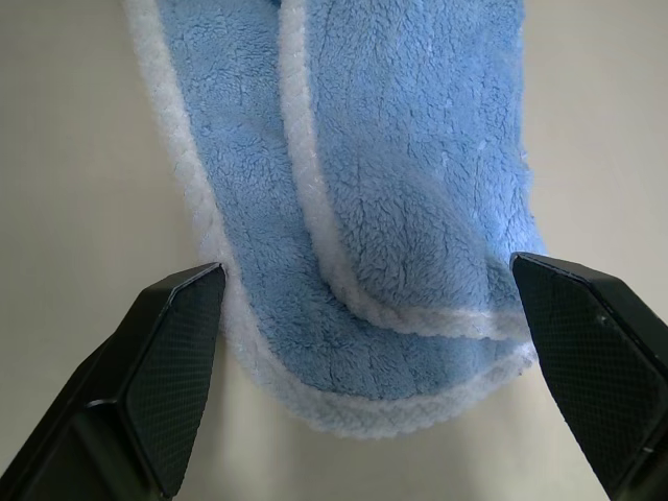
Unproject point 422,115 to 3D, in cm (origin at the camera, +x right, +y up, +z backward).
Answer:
(2.5, 3.7, -11.5)

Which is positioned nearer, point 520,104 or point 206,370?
point 206,370

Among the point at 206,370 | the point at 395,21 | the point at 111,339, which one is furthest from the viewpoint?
the point at 395,21

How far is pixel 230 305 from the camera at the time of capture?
9.6cm

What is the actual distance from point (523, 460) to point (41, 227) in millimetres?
137

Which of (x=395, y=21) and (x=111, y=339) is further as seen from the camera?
(x=395, y=21)

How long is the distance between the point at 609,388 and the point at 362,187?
0.210ft

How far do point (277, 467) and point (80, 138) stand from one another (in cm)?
8.7

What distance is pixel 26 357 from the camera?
79 mm

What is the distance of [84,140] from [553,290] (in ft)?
0.355

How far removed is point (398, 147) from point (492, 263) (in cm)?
4.0

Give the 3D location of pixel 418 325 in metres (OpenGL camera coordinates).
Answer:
(0.022, -0.019, -0.104)

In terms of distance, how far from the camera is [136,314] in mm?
68

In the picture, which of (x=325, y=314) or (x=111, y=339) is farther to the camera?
(x=325, y=314)

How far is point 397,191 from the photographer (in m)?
0.103

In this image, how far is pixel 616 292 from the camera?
70 millimetres

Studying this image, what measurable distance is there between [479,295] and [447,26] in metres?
0.077

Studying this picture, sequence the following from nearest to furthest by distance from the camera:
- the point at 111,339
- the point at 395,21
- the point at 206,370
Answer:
the point at 111,339 < the point at 206,370 < the point at 395,21

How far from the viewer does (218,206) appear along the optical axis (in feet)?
0.326

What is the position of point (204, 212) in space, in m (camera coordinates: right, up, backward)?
(-0.030, 0.009, -0.098)

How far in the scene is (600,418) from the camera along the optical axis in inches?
2.71

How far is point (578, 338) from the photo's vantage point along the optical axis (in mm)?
75

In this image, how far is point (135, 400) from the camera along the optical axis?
0.191 feet
